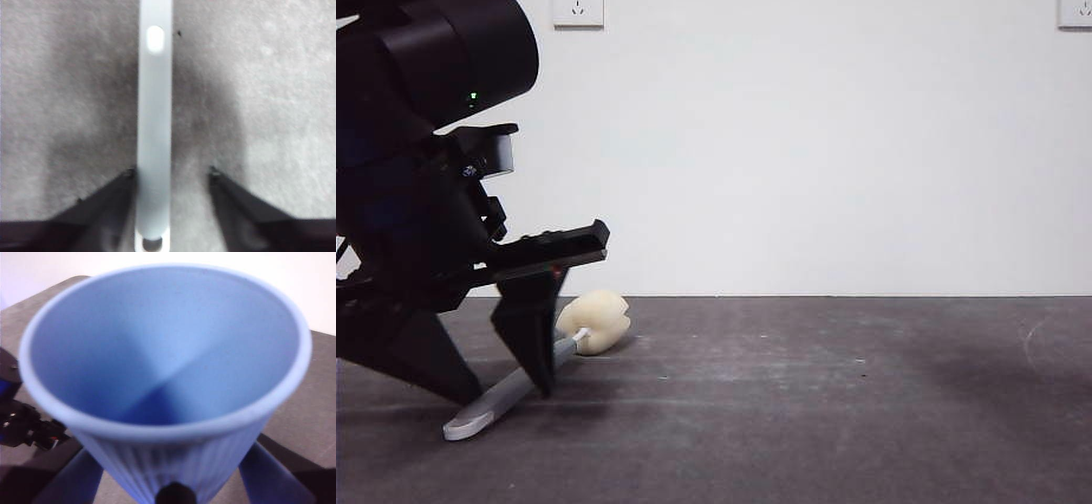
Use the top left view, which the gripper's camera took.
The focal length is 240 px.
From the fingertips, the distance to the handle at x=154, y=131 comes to 2.7 centimeters.
